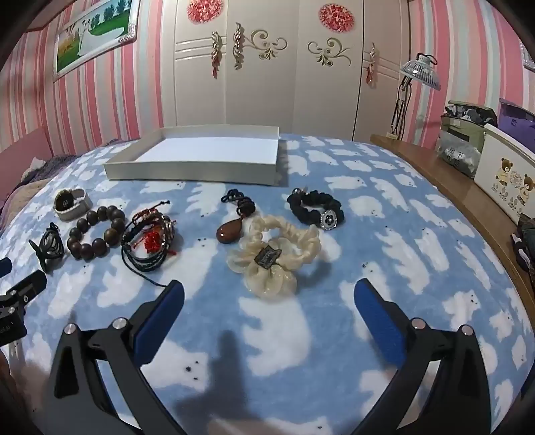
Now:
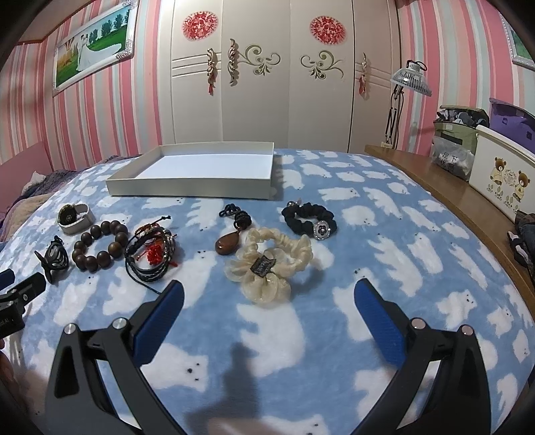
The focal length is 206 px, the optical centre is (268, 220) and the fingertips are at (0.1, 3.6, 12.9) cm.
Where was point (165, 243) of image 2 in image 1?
[164, 230]
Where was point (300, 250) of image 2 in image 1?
[307, 241]
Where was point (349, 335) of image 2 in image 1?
[356, 333]
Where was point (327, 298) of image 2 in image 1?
[335, 292]
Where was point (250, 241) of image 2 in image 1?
[254, 229]
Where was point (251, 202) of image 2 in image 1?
[255, 188]
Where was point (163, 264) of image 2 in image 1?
[161, 253]
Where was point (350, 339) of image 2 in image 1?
[358, 337]
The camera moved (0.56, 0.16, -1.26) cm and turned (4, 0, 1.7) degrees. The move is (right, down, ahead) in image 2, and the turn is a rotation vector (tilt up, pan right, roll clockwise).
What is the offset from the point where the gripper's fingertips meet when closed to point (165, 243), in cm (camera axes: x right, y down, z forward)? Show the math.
In image 1: (164, 230)
Lens distortion: small
Corrected for the turn = (164, 230) rotated by (-4, 0, -1.7) degrees = (164, 248)
Shift in y = 248 - 243 = 5 px, too small to triangulate
Depth ≈ 19.9 cm
Right of the camera ≈ -10.9 cm
Down from the camera ≈ 2.5 cm
From the fingertips = (right, down, depth) - fingertips = (-10.9, 2.5, 19.9) - (0.1, 3.6, 12.9) = (-11.0, -1.1, 7.0) cm
Is that point where the fingertips would close? no
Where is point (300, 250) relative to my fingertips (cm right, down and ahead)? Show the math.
In image 1: (307, 241)
Lens distortion: small
Corrected for the turn = (307, 241) rotated by (-4, 0, -1.7) degrees = (308, 254)
Shift in x = 308 - 300 = 8 px, too small to triangulate
Depth ≈ 19.4 cm
Right of the camera = (x - centre x) · depth / focal length = (300 - 268) · 19.4 / 206 = 3.0 cm
Down from the camera = (y - centre y) · depth / focal length = (250 - 220) · 19.4 / 206 = 2.8 cm
From the fingertips = (right, down, depth) - fingertips = (3.0, 2.8, 19.4) - (0.1, 3.6, 12.9) = (2.9, -0.8, 6.5) cm
Is that point where the fingertips would close? no
